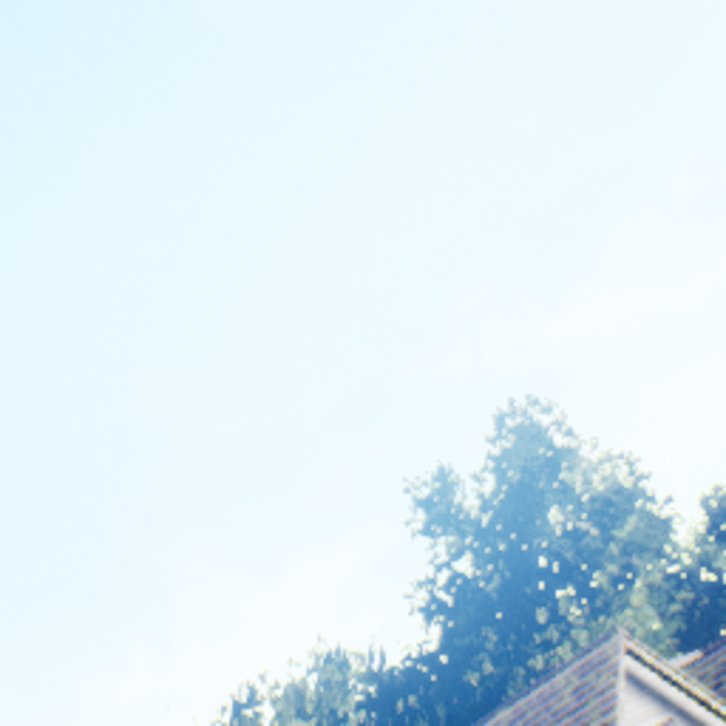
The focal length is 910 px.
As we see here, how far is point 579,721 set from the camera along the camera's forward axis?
22888 millimetres

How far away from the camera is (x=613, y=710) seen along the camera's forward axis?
2206 cm

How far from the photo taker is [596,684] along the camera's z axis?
2336 centimetres

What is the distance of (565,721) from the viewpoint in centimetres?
2339

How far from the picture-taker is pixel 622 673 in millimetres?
23289

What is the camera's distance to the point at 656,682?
81.5 feet

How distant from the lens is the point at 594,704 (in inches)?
901

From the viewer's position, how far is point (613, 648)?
23850 millimetres
